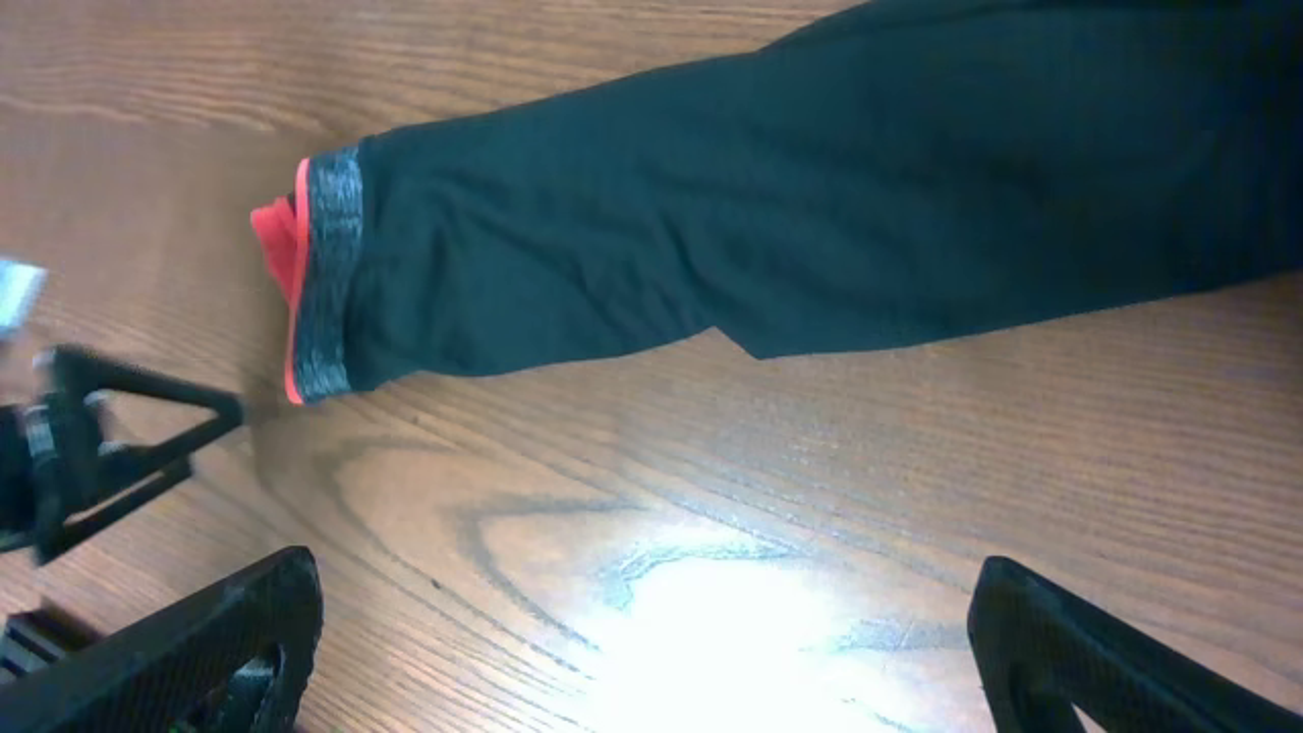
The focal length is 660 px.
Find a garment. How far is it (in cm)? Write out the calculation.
Position in the image: (817, 204)
Opposite edges: (771, 45), (800, 354)
Size in the image = √((800 - 771)² + (354 - 45)²) = 310 px
Actual size ≈ 16.4 cm
Distance from the camera = focal length × actual size / size in the image = 660 × 16.4 / 310 = 34.9 cm
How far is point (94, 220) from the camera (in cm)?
55.0
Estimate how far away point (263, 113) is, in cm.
49.0
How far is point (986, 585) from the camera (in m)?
0.09
